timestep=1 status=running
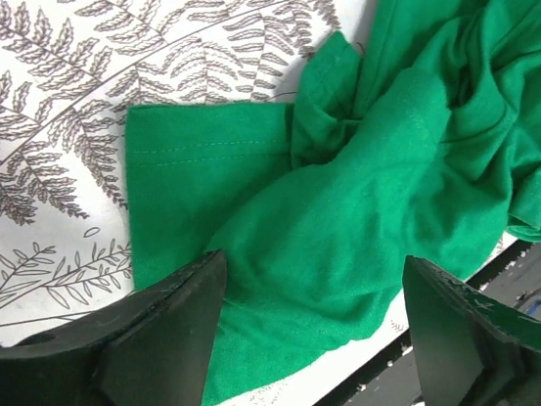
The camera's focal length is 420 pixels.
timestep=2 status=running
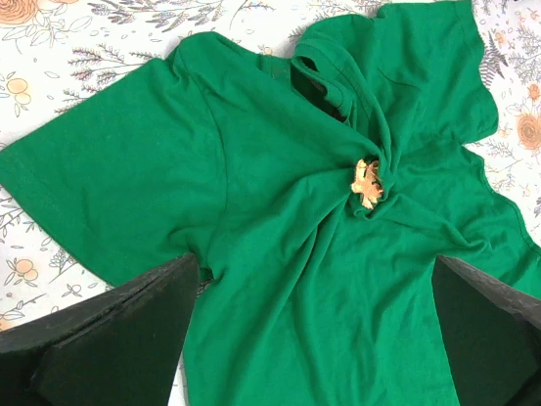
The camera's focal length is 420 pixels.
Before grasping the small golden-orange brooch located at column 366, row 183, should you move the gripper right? Yes.
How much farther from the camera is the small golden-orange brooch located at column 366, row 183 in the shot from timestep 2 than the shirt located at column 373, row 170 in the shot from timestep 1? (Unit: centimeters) 20.9 centimetres.
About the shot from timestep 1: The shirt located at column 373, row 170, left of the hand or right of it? Right.
